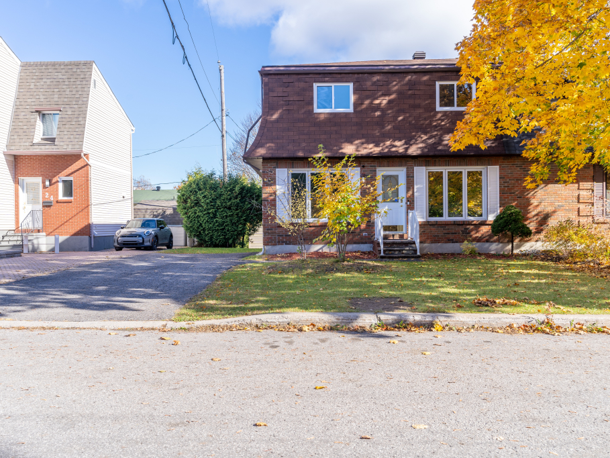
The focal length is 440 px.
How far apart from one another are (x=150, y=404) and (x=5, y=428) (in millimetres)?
978

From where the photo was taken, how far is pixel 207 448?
279 cm

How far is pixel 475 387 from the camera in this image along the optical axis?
3.85 m

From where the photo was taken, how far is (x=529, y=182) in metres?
14.1

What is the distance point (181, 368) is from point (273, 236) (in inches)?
418

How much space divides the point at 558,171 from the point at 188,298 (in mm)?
12641

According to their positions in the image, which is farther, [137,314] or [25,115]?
[25,115]

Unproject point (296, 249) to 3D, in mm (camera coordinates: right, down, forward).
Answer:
(-302, 695, 14825)

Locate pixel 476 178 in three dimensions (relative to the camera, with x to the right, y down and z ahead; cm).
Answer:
(590, -173, 1520)

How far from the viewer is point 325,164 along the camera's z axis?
45.9 ft

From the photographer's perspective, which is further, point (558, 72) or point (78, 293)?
point (558, 72)

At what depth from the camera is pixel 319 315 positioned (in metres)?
6.17

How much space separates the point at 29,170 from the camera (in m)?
21.6

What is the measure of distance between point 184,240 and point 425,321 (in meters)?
24.9

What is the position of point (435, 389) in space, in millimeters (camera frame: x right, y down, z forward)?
(1124, 1384, 3802)

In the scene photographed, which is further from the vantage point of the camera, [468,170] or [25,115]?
[25,115]

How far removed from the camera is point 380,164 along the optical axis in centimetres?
1495

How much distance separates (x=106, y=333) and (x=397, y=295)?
4647 mm

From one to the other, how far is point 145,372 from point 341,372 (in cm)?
190

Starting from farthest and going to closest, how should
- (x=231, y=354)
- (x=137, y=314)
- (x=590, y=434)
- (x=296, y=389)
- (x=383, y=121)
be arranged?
(x=383, y=121), (x=137, y=314), (x=231, y=354), (x=296, y=389), (x=590, y=434)

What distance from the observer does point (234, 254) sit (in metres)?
16.4

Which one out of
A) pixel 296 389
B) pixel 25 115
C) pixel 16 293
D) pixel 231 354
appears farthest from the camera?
pixel 25 115

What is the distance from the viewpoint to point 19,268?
12130 millimetres
